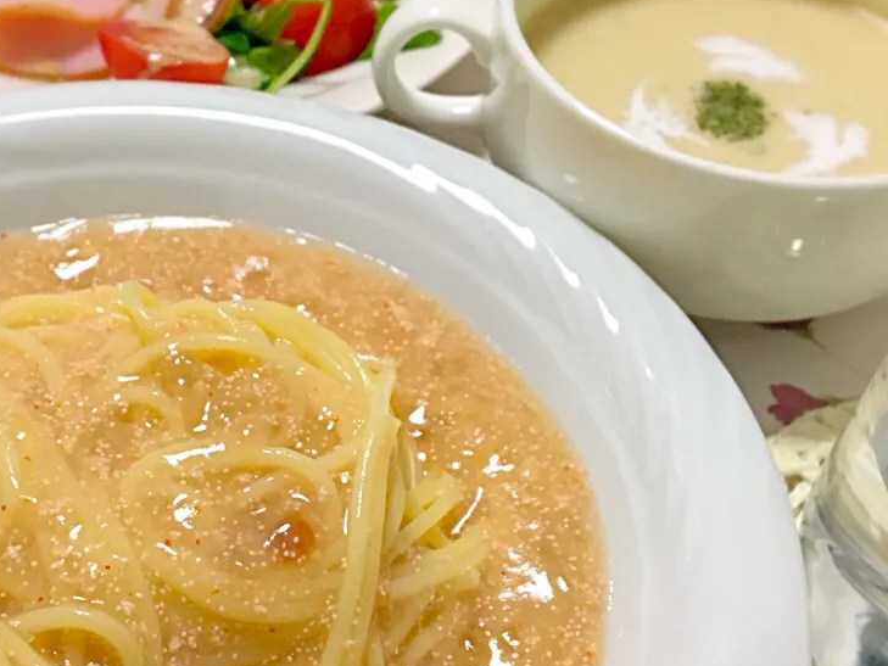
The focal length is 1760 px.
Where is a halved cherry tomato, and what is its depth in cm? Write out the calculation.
Location: (162, 51)
Edges: (100, 43), (229, 61)
Apparent span = √((229 - 100)² + (61 - 43)²) = 130 px
Actual span ≈ 3.3 cm
Depth = focal length × actual span / apparent span = 1760 × 3.3 / 130 = 44.7 cm
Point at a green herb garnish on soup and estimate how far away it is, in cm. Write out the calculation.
Location: (731, 111)
Edges: (697, 98), (768, 124)
Apparent span = √((768 - 697)² + (124 - 98)²) = 76 px
Actual span ≈ 1.7 cm
Depth = focal length × actual span / apparent span = 1760 × 1.7 / 76 = 39.4 cm
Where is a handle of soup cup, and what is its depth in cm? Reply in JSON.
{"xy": [406, 32], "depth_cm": 39.4}
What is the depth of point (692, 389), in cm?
35.0
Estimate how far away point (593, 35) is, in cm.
41.3
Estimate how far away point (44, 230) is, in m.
0.401
